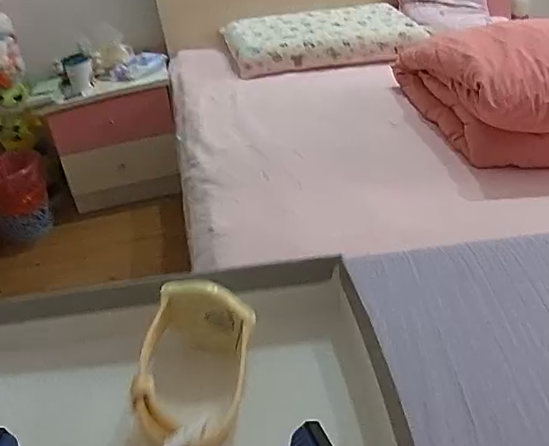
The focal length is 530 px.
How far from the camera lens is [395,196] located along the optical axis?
0.974 metres

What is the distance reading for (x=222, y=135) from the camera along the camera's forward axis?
49.60 inches

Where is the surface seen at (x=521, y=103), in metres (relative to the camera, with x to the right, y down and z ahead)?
(0.491, -0.243, 0.937)

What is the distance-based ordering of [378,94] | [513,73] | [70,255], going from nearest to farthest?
[513,73], [378,94], [70,255]

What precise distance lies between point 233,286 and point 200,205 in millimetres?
770

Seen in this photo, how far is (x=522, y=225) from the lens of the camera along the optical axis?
882mm

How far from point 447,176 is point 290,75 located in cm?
72.4

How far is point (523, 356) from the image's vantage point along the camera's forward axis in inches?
9.41

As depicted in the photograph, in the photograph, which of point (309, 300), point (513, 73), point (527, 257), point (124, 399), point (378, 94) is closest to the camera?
point (124, 399)

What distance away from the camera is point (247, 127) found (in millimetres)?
1290

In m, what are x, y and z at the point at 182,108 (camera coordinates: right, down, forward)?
(-0.256, -0.337, 1.505)

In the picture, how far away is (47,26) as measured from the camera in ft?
6.029

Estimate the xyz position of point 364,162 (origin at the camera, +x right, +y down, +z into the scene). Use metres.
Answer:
(0.190, -0.128, 1.089)

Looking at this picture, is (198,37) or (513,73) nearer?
(513,73)

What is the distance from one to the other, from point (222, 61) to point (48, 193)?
2.757ft

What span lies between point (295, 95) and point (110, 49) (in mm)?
818

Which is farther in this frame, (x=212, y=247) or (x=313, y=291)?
(x=212, y=247)

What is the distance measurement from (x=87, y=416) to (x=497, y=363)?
20.0 centimetres

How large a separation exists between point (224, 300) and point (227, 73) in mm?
1521

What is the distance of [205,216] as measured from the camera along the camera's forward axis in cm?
98.0

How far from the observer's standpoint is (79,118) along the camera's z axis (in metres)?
1.711

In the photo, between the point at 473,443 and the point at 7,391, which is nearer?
the point at 473,443

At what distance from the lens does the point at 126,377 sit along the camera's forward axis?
0.796 feet
